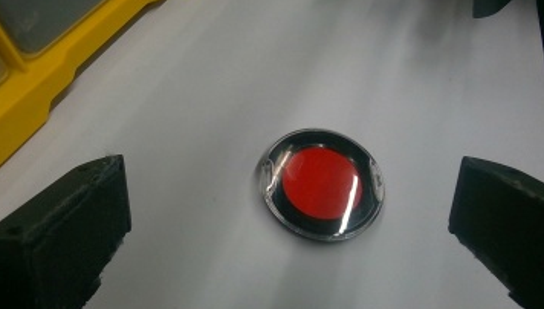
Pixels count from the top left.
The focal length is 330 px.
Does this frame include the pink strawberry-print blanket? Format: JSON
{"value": false}
How far apart, point to point, are pixel 480,167 and the red disc at 323,182? Give it in centimeters. Format: JSON
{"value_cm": 9.2}
Depth reading at pixel 420,256? Give it in centimeters. Format: JSON
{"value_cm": 16.3}
How far apart, point to point, are pixel 338,161 and pixel 173,153? Give it in centimeters. Format: JSON
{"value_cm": 8.9}
